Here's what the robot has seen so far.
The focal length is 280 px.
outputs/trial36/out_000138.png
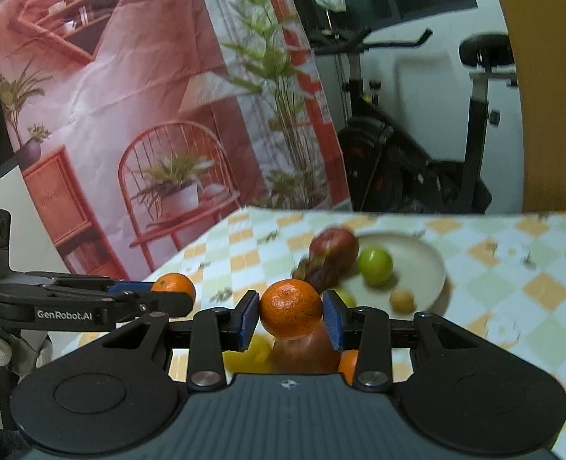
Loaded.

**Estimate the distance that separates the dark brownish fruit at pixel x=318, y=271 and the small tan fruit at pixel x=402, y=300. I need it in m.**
about 0.097 meters

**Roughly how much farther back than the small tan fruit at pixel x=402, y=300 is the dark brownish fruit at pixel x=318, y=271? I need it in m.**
about 0.044 meters

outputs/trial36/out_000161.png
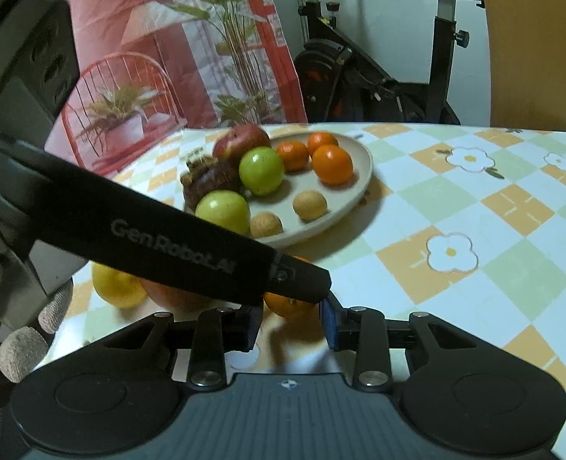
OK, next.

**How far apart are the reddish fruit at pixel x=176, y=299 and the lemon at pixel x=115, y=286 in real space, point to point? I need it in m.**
about 0.072 meters

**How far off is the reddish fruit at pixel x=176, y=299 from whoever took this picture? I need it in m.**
about 0.155 meters

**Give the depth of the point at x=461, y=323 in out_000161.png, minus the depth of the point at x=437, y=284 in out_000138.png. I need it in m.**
-0.144 meters

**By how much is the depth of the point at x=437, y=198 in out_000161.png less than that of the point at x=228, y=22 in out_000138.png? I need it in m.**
0.592 meters

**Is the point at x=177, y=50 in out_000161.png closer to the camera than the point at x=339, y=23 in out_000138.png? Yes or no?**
yes

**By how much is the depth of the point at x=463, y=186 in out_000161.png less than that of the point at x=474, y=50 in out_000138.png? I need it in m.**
0.265 meters

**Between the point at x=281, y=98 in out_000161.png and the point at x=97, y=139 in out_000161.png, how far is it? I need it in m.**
about 0.681 meters

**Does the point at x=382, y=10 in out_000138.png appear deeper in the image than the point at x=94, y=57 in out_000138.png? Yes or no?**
yes

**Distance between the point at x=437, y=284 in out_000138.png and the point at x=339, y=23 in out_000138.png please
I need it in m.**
about 1.566 meters

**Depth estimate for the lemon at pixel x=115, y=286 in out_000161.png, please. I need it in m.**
about 0.187 meters

